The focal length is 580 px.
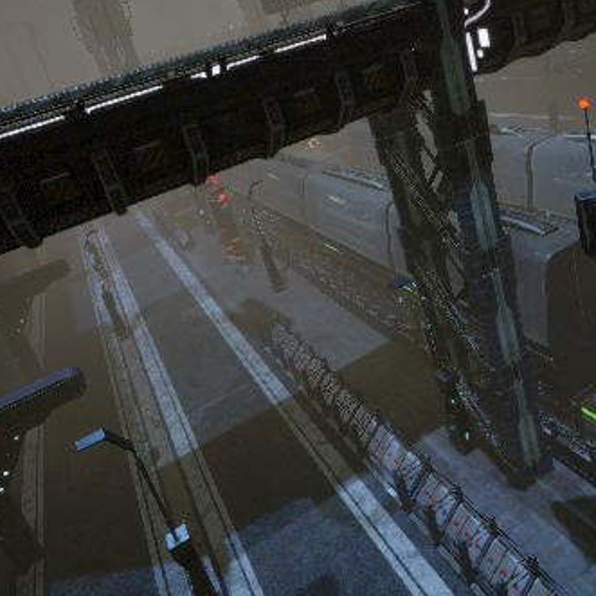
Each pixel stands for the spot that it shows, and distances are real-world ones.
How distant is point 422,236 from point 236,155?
22.1ft

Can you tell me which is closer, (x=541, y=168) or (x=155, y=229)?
(x=541, y=168)

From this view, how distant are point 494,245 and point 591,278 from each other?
17.7 feet

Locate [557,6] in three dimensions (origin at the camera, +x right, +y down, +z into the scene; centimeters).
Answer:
(521, -585, 1046)

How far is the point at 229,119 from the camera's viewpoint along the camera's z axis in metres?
8.79

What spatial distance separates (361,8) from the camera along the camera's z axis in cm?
789

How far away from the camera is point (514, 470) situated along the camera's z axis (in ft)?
48.1

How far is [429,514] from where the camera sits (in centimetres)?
1400

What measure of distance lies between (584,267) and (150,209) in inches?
1722

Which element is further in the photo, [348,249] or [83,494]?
[348,249]

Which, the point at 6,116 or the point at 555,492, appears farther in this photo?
the point at 555,492

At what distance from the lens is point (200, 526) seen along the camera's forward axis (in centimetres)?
1758

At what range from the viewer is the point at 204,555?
54.5 feet

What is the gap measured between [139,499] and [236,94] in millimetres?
14630

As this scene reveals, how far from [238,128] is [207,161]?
2.31ft

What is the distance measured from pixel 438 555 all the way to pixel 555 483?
135 inches

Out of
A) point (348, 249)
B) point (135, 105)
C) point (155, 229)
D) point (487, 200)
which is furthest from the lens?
point (155, 229)

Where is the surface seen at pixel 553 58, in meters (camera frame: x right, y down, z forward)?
(19.09, -17.88, 39.49)

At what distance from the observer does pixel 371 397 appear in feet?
65.5

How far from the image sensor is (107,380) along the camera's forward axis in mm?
26781

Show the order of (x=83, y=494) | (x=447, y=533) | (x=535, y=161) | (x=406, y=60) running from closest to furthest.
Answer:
(x=406, y=60) → (x=447, y=533) → (x=83, y=494) → (x=535, y=161)

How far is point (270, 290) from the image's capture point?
29778 mm

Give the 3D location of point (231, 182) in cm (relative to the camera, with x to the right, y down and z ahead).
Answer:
(-493, -894, 4307)
